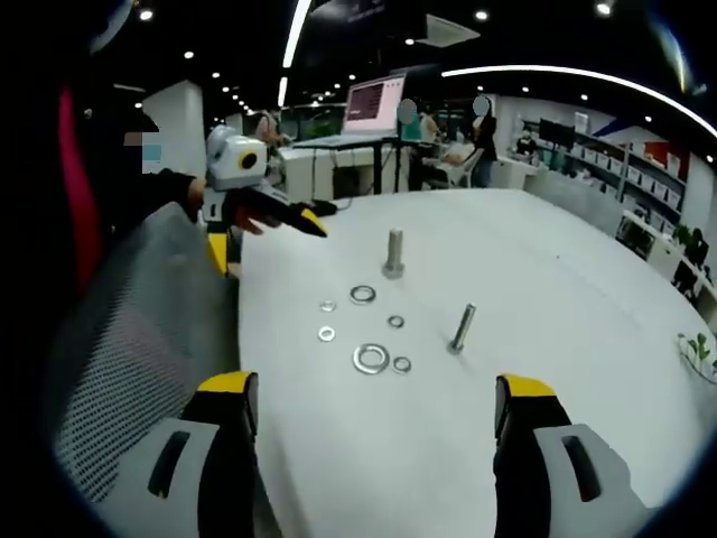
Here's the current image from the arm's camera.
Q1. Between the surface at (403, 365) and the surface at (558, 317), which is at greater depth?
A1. The surface at (558, 317) is more distant.

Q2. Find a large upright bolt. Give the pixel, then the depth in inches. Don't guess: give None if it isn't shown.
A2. (392, 253), 12.6 inches

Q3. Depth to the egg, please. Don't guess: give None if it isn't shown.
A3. None

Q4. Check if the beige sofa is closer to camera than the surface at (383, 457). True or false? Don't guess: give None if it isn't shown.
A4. None

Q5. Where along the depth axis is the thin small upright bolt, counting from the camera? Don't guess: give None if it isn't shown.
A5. The thin small upright bolt sits about 8.2 inches away.

